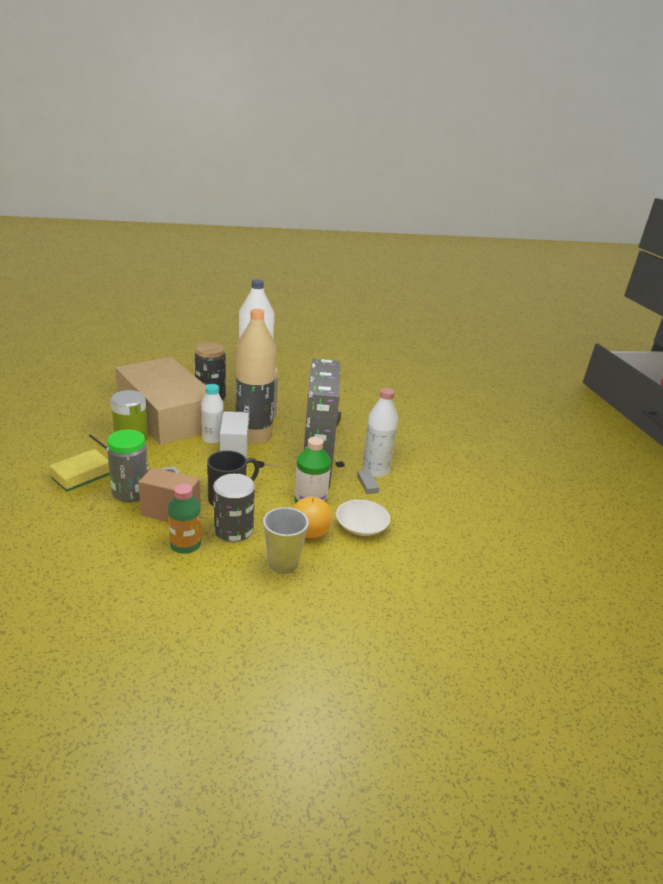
is the bottle at [184, 520] nearer to camera compared to the box at [166, 397]
Yes or no?
Yes

How far away from the viewer does the block at [368, 482] sit? Answer in a sentence.
The block at [368, 482] sits about 132 cm away.

the camera and the surface at [554, 184] less than 460 cm apart? Yes or no?
Yes

Please verify whether the lens is less than 300 cm from the surface at [217, 438]. Yes or no?
Yes

